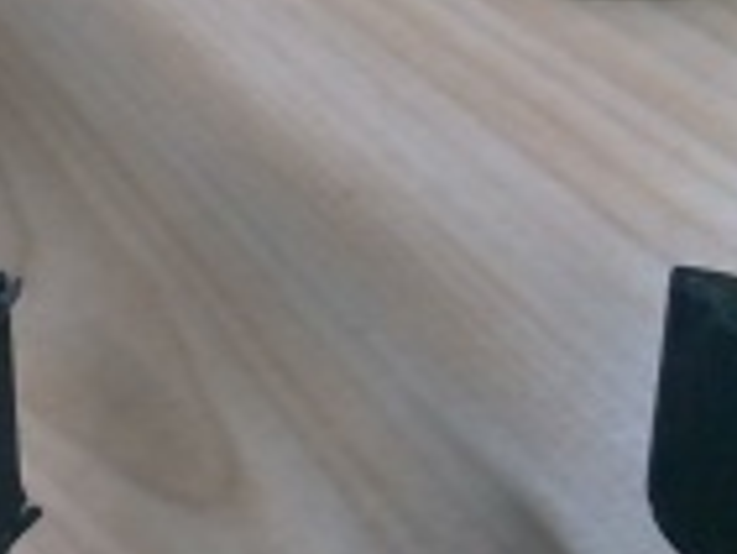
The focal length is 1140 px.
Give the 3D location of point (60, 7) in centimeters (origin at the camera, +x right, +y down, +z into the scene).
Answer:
(-4.2, -3.7, 15.0)

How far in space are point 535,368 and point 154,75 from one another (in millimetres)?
61

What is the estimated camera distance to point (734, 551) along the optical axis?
0.088 metres

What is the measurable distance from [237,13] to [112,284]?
43 millimetres

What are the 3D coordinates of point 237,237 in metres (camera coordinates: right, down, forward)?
(-0.016, -0.005, 0.136)

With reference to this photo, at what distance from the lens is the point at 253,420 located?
0.126 m

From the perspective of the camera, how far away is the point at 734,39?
154mm

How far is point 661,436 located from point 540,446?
0.029 m

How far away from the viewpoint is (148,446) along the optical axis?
12.4cm

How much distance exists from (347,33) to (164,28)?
0.080 feet

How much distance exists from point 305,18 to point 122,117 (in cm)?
2.8

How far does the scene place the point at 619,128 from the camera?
14.6 cm

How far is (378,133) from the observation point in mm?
144

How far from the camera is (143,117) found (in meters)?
0.143

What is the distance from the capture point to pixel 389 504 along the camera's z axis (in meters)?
0.123

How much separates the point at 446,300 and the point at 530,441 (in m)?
0.019

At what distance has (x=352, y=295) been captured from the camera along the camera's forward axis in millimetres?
134

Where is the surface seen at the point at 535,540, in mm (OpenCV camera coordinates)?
(17, 28, 122)
